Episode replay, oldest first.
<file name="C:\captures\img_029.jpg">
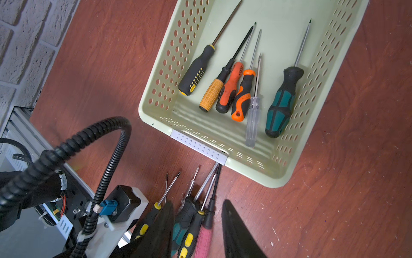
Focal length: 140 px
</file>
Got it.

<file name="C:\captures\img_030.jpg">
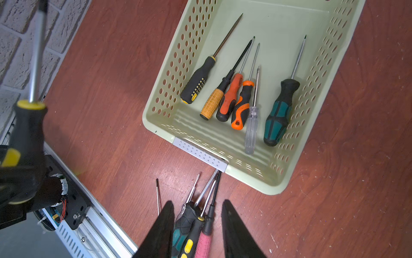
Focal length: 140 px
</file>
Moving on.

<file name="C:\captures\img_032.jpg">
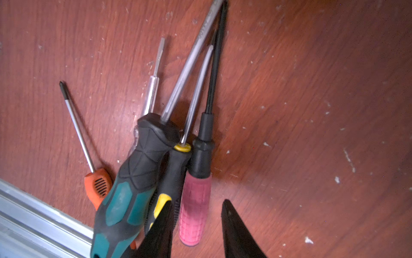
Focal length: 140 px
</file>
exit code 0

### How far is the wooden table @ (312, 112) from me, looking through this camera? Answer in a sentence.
The distance from the camera to the wooden table @ (312, 112) is 0.098m.

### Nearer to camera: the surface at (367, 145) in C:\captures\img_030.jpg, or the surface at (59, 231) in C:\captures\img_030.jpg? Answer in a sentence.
Of the surface at (59, 231) in C:\captures\img_030.jpg and the surface at (367, 145) in C:\captures\img_030.jpg, the one nearer the lens is the surface at (367, 145) in C:\captures\img_030.jpg.

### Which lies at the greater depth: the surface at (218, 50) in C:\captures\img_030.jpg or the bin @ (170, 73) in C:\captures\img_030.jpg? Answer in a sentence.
Of the surface at (218, 50) in C:\captures\img_030.jpg and the bin @ (170, 73) in C:\captures\img_030.jpg, the more distant from the viewpoint is the surface at (218, 50) in C:\captures\img_030.jpg.

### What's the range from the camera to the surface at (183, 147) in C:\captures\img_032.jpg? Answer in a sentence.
Looking through the camera, the surface at (183, 147) in C:\captures\img_032.jpg is about 0.103m away.

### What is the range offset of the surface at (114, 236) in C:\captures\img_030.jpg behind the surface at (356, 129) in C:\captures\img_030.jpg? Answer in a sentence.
The additional distance from the camera to the surface at (114, 236) in C:\captures\img_030.jpg, beyond the surface at (356, 129) in C:\captures\img_030.jpg, is 0.098m.

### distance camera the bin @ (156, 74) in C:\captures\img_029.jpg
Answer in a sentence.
In camera coordinates, the bin @ (156, 74) in C:\captures\img_029.jpg has a depth of 0.218m.

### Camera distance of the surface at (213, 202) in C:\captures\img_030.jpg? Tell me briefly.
The surface at (213, 202) in C:\captures\img_030.jpg sits 0.256m from the camera.

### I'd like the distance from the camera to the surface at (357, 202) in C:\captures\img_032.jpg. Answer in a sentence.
Measured from the camera, the surface at (357, 202) in C:\captures\img_032.jpg is 0.108m away.

